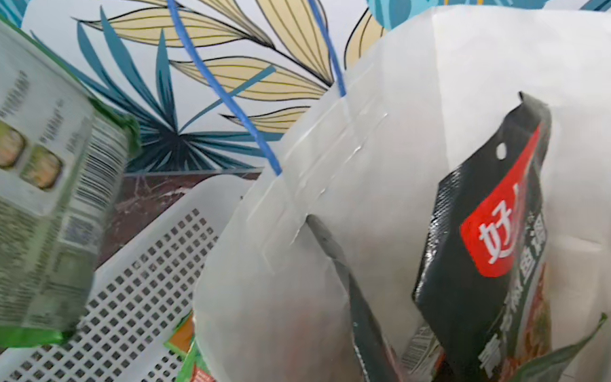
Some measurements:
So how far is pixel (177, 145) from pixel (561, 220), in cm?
62.5
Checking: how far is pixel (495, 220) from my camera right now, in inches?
10.0
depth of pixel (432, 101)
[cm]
37.6
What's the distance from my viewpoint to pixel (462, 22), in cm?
33.1
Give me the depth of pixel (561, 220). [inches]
15.2
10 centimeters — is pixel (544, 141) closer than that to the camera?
No
